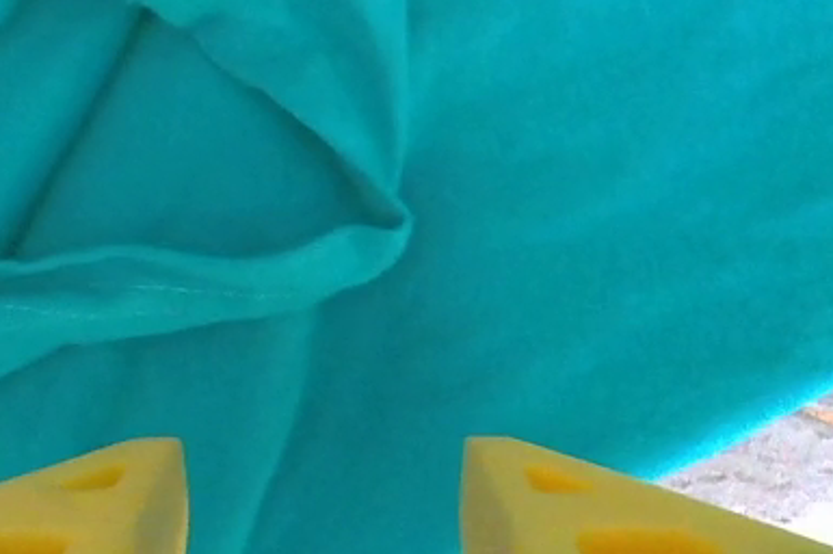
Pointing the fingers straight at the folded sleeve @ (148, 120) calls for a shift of 3.3cm left and 1.0cm up.
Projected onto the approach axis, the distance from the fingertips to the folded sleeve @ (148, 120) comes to 8.1cm.
